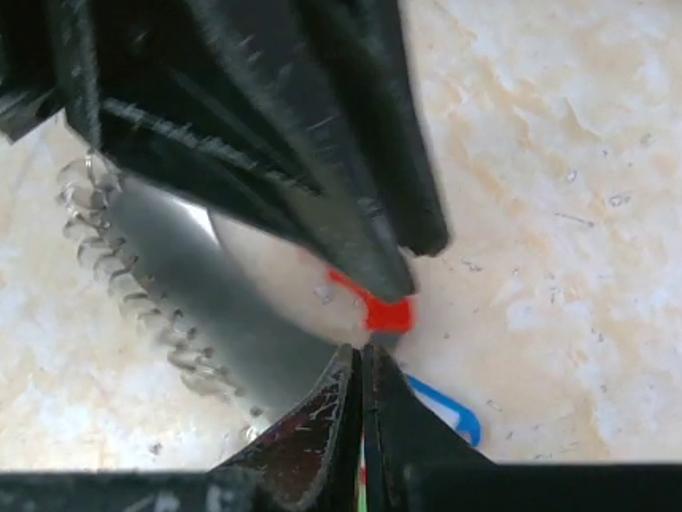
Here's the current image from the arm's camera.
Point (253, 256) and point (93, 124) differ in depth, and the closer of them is point (93, 124).
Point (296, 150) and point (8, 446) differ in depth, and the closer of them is point (296, 150).
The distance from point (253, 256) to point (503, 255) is 0.11 m.
